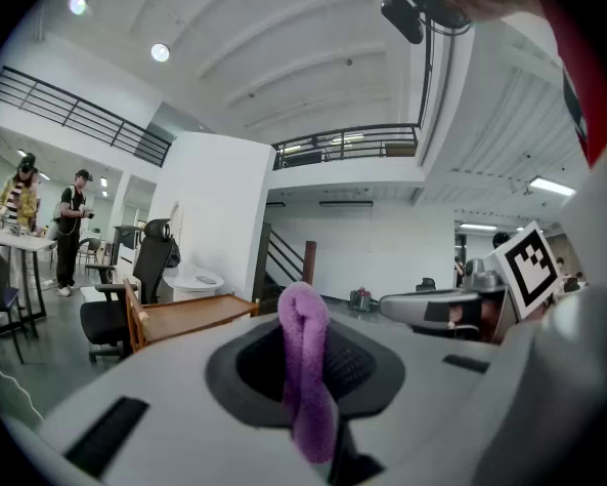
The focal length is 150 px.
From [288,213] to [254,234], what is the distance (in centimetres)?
244.8

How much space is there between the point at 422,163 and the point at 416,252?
1.584m

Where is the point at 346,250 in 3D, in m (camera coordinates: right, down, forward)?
(0.848, 0.154, 2.981)

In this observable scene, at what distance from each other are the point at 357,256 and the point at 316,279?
3.070 ft

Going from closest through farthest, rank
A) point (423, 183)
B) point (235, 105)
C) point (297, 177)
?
1. point (423, 183)
2. point (297, 177)
3. point (235, 105)

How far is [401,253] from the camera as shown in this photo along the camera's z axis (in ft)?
8.556

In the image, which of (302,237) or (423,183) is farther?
(302,237)

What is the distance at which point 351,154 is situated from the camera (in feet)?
7.791

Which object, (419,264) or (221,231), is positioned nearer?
(221,231)

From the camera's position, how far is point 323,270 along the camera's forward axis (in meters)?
3.086

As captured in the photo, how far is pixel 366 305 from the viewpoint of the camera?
2.580 meters

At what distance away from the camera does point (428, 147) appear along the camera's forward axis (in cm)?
139.4

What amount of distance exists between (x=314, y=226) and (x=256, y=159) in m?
2.151

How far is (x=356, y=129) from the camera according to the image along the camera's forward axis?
2293mm

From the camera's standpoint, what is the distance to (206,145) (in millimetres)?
1751

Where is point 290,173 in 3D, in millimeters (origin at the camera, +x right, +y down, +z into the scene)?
(-230, -1211, 2536)

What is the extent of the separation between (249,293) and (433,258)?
3071 millimetres

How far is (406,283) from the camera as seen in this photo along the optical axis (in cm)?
250.0

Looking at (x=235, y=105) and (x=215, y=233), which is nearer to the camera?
(x=215, y=233)

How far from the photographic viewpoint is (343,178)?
2.136 metres

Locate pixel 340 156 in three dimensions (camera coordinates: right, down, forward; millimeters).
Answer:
(639, -1480, 2385)

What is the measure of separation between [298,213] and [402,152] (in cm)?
236.6

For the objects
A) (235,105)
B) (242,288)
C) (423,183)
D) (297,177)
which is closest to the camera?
(242,288)
